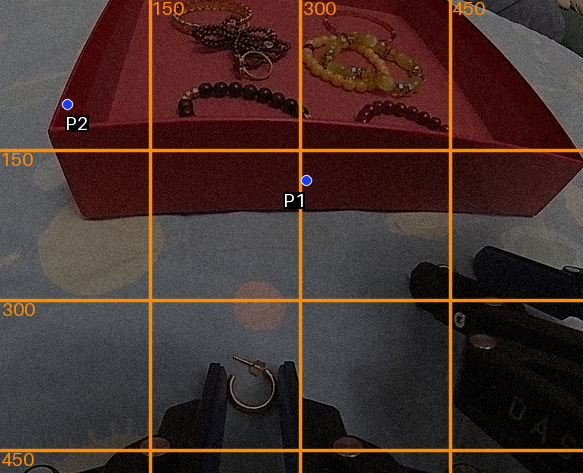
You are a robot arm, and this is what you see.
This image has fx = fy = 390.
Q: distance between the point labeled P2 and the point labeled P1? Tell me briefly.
They're about 9.4 cm apart.
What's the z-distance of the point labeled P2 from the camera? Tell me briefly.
11.7 cm.
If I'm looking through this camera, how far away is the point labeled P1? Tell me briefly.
About 14.6 cm.
